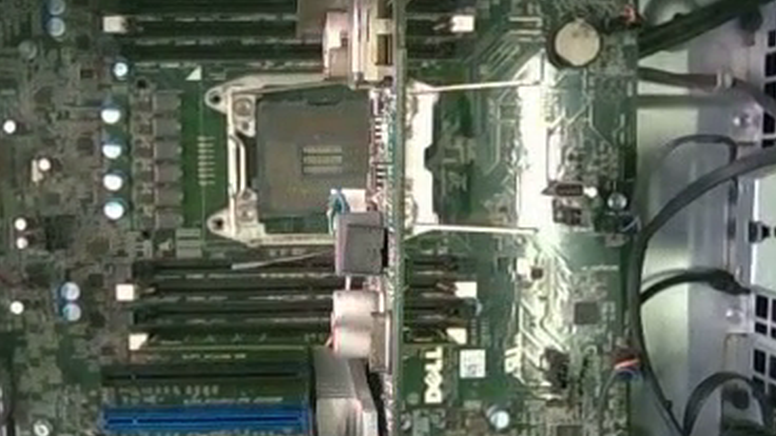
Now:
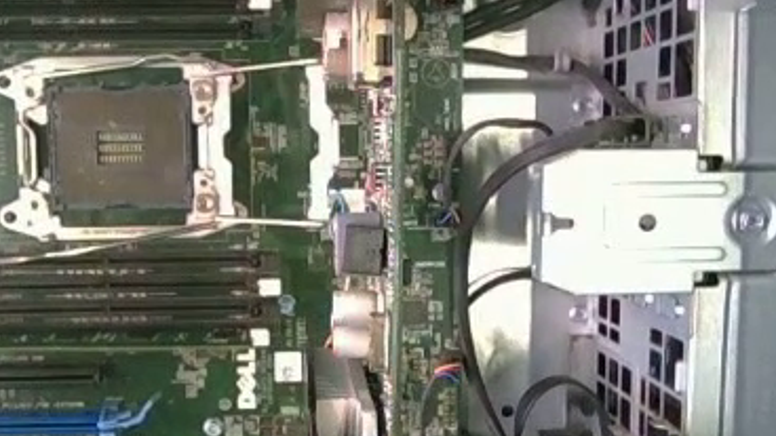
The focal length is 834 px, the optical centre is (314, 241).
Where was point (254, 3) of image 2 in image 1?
[457, 26]
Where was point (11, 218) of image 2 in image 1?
[219, 224]
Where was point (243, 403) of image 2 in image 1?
[430, 397]
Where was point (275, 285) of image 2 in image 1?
[471, 287]
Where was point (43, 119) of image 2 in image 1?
[251, 132]
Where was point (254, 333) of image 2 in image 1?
[451, 333]
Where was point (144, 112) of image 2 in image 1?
[346, 126]
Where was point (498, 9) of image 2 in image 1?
[667, 31]
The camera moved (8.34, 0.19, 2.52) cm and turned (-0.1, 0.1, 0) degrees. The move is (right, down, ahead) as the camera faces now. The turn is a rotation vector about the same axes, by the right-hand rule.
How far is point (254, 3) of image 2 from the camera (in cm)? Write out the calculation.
Match in image 1: (457, 26)
Lens distortion: small
Corrected for the turn = (457, 26) rotated by (0.1, -0.1, 0) degrees = (456, 25)
Shift in x = 456 − 254 = 202 px
Pixels from centre = 456 − 314 = 142 px
Depth = (focal length × move right − pixels from centre × move ahead) ÷ shift = (834 × 8.34 − 142 × 2.52) ÷ 202 = (6955.56 − 357.84) ÷ 202 = 6597.72 ÷ 202 = 32.7 cm
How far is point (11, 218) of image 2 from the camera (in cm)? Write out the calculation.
Match in image 1: (219, 224)
Lens distortion: small
Corrected for the turn = (219, 224) rotated by (0.1, -0.1, 0) degrees = (218, 223)
Shift in x = 218 − 11 = 207 px
Pixels from centre = 218 − 314 = -96 px
Depth = (focal length × move right − pixels from centre × move ahead) ÷ shift = (834 × 8.34 − (-96) × 2.52) ÷ 207 = (6955.56 − (-241.92)) ÷ 207 = 7197.48 ÷ 207 = 34.8 cm
